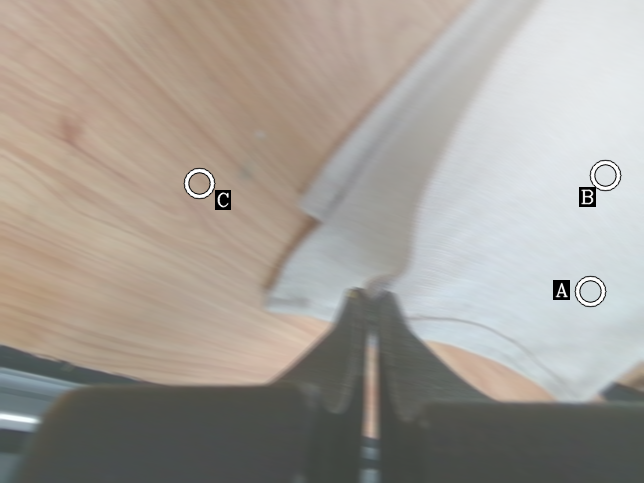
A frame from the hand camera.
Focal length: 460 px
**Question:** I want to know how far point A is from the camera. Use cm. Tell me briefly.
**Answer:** Depth: 23.3 centimetres.

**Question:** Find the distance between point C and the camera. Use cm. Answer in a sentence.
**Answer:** The camera is 14.1 centimetres from point C.

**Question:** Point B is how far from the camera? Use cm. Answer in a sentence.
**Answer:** Its depth is about 17.6 centimetres.

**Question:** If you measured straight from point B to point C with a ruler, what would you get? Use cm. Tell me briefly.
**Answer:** Best guess: 15.8 centimetres.

